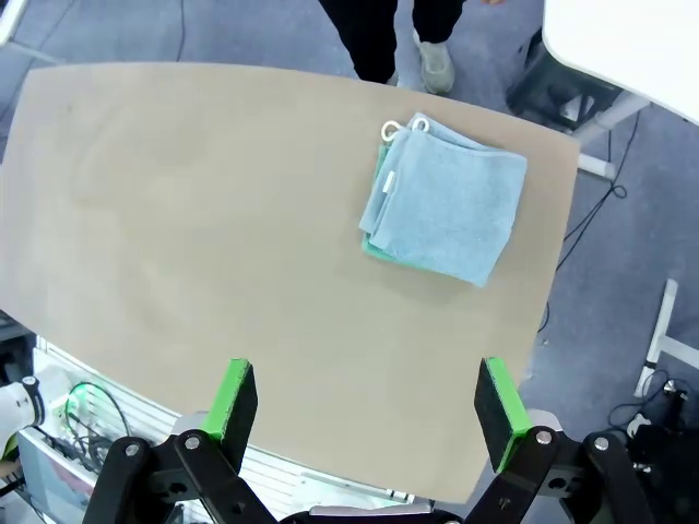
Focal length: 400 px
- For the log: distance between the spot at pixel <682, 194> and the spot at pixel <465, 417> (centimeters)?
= 150.0
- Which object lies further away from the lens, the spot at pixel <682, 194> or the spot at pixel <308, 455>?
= spot at pixel <682, 194>
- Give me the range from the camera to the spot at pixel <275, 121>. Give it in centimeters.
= 56.4
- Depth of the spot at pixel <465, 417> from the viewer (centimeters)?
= 54.9
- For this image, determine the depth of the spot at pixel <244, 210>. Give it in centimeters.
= 58.1
